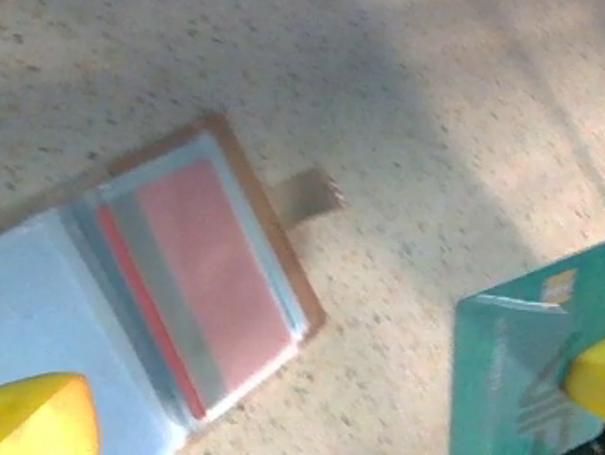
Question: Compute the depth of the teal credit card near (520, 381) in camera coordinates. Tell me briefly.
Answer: About 18.2cm.

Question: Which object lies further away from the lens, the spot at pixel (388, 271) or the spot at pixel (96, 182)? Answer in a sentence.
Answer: It would be the spot at pixel (388, 271).

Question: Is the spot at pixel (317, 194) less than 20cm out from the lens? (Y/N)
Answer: N

